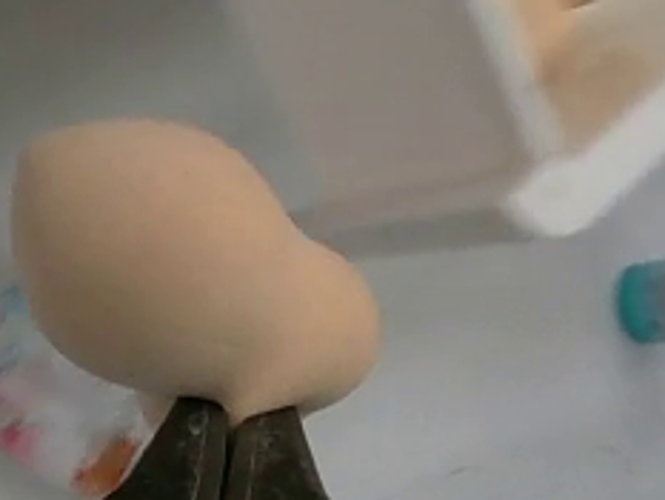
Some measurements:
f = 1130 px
Which side edge of the frame is the tan egg-shaped sponge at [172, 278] farthest from: left or right?

right

From the middle of the image, which direction, right or left, should a sideways sweep go so that it reaches the border having never met the tan egg-shaped sponge?

right

